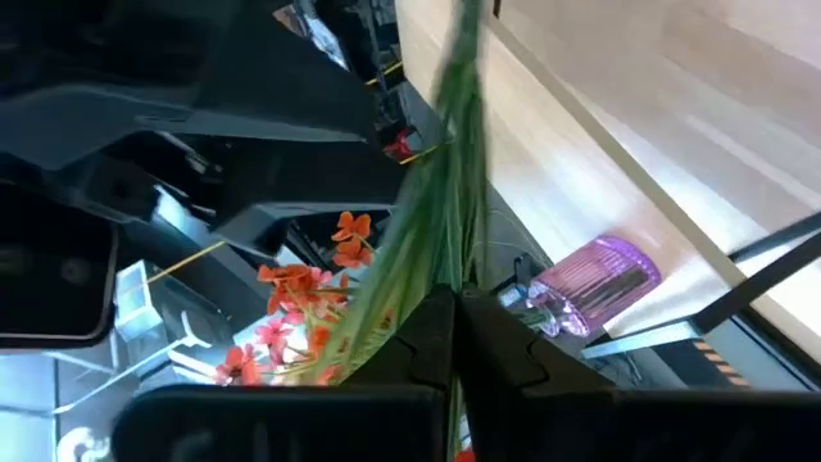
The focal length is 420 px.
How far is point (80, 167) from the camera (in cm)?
12.3
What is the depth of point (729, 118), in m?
0.343
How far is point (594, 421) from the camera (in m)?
0.039
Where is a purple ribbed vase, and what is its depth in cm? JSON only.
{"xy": [608, 275], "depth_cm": 29.8}
